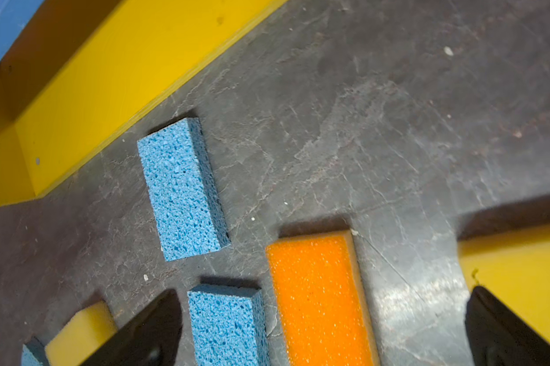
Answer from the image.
The blue sponge at <173, 154> lies at roughly 28.5 centimeters from the camera.
The orange sponge at <335, 364> lies at roughly 21.9 centimeters from the camera.
From one end to the other, the blue sponge at <173, 154> is roughly 11.7 centimeters.
